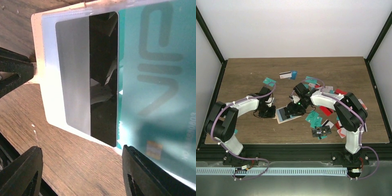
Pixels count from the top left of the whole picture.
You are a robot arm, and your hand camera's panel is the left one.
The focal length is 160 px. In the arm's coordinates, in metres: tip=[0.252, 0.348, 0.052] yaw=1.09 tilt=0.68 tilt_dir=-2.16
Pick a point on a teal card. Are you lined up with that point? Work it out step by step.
Teal card: pixel (166, 73)
Spot straight below the gripper: (109, 132)
Error right in the image ≈ 0.031 m
Error up in the image ≈ 0.050 m
Image right, in the arm's axes = (cos(yaw), sin(yaw)) = (cos(1.09), sin(1.09)) = (0.462, 0.887)
Image up, in the arm's axes = (-sin(yaw), cos(yaw)) = (-0.887, 0.462)
Move = error right · image right + error up · image up = 0.031 · (0.462, 0.887) + 0.050 · (-0.887, 0.462) = (-0.030, 0.051) m
New position = tip + move = (0.252, 0.348) + (-0.030, 0.051) = (0.222, 0.399) m
Distance to move = √((-0.030)² + 0.051²) = 0.059 m
Lined up (within 0.02 m)? 0.059 ≥ 0.02, so no
